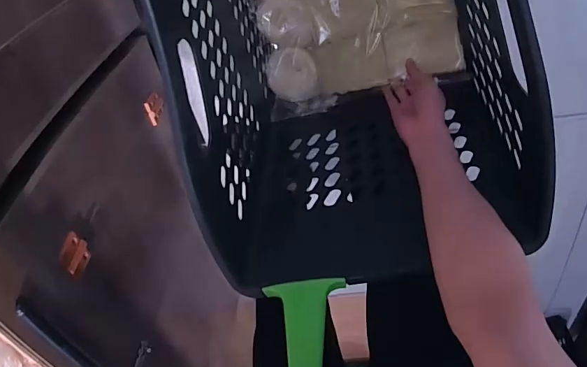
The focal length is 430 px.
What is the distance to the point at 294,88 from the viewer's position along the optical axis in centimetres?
70.1

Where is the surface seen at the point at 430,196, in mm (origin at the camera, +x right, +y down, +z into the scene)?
(149, 14, 452)

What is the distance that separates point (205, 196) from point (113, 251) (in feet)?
0.925

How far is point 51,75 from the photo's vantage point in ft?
1.741

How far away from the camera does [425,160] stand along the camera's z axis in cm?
49.2

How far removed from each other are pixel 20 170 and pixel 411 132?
1.635 ft

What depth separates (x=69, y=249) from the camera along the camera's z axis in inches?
21.25

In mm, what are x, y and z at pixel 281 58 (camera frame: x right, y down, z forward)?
(-20, -207, 692)

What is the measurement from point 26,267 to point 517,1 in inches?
24.08

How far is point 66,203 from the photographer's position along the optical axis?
55.4cm

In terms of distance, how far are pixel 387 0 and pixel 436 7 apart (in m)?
0.076

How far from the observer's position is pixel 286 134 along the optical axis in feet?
2.225

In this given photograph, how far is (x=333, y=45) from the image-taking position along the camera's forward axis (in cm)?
64.3

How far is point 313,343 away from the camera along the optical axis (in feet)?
1.495

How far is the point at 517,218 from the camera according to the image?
45.5 cm

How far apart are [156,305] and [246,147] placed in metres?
0.392

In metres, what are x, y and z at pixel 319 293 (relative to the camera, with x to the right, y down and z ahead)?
(0.029, 0.126, 0.480)

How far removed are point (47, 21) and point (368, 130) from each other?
510mm
